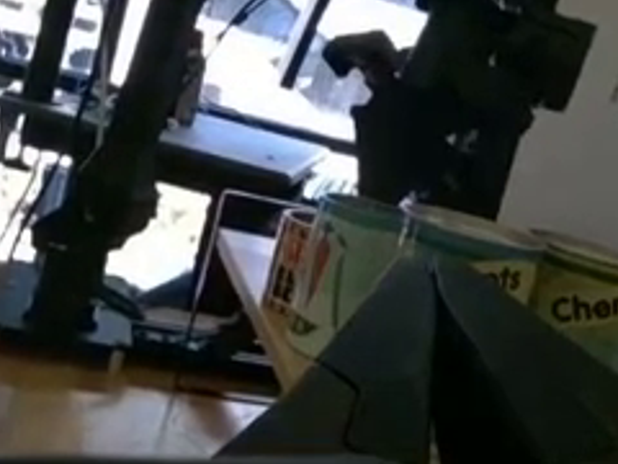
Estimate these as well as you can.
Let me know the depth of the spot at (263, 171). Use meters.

About 1.106 meters from the camera.

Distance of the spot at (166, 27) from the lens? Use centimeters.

The spot at (166, 27) sits about 71.0 centimeters away.

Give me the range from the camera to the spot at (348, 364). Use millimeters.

75 millimeters from the camera.

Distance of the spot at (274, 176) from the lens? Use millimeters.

1103 millimeters.

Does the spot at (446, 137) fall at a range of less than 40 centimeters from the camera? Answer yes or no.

No

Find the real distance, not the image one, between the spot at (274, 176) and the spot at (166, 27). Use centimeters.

About 41.4 centimeters.

